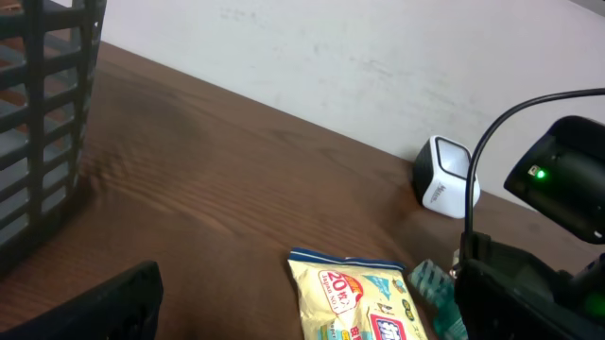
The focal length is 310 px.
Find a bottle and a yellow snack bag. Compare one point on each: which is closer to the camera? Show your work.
Bottle: pixel (431, 280), depth ≈ 32.1 cm
Yellow snack bag: pixel (355, 302), depth ≈ 25.7 cm
Comparison: 25.7 < 32.1
Closer: yellow snack bag
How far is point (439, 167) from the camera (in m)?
0.488
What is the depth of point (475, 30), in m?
0.513
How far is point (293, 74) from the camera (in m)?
0.572
